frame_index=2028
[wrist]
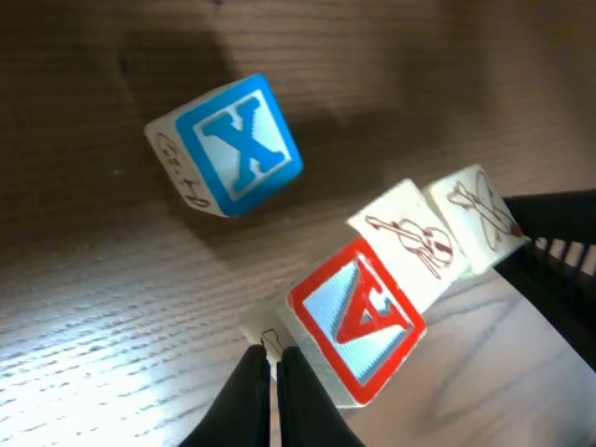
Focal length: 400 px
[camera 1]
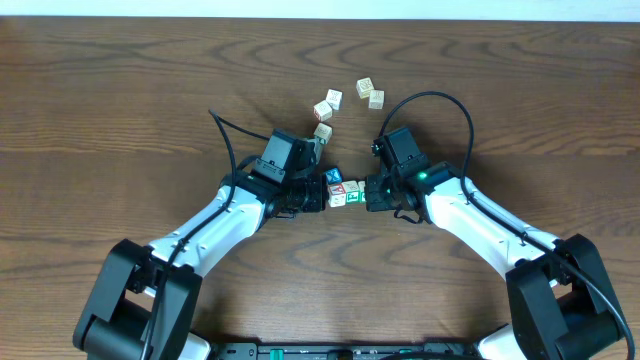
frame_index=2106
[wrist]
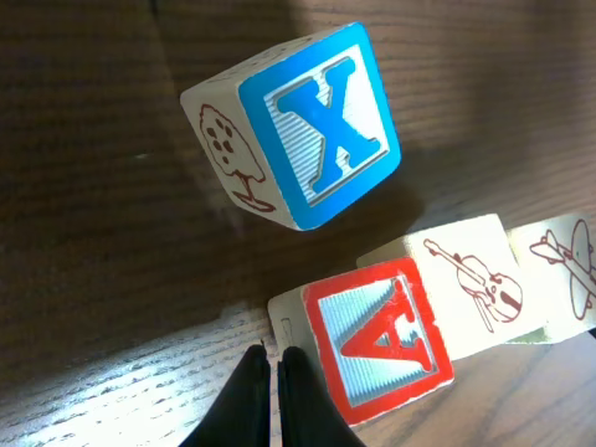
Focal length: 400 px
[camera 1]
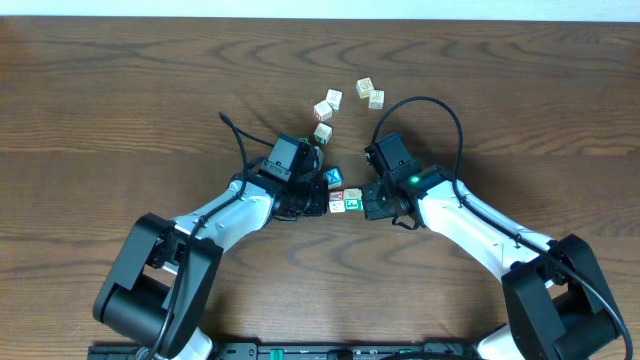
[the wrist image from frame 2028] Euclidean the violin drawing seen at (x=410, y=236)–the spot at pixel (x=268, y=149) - 0.046 metres
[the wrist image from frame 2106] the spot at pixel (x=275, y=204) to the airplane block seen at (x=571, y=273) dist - 0.085 metres
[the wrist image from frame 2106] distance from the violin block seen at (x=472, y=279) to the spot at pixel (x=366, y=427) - 0.084 metres
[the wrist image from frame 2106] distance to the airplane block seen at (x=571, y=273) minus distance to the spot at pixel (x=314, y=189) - 0.033 metres
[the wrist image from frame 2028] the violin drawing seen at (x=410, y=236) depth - 0.113 metres
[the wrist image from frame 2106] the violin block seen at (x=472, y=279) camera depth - 0.097 metres
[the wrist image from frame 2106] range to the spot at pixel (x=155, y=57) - 0.083 metres
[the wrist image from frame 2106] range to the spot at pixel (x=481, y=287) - 0.097 metres
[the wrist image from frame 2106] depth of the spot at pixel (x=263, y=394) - 0.073 metres
